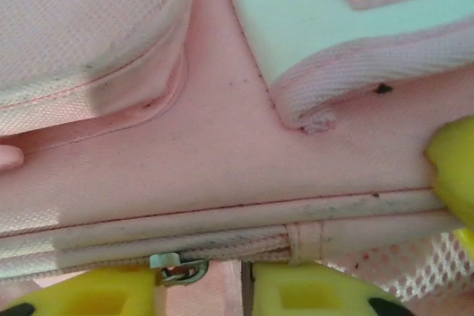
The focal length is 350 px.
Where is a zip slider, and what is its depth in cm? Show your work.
Location: (176, 272)
Edge pixels: (160, 270), (208, 266)
Size in pixels = √((208 − 160)² + (270 − 266)²) = 48 px
True size ≈ 1.0 cm
Distance = focal length × true size ÷ size in pixels = 350 × 1.0 ÷ 48 = 7.3 cm
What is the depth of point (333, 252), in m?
0.074
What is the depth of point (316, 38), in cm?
7.8
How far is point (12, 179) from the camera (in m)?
0.081
